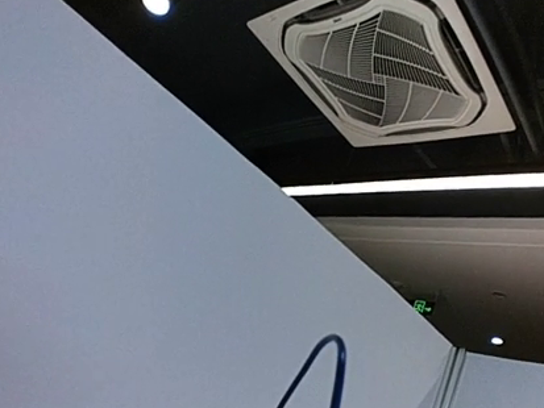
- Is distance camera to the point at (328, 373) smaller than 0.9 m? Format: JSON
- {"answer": true}
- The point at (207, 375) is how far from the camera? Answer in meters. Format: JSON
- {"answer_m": 0.468}
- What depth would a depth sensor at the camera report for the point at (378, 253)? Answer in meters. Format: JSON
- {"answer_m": 3.321}
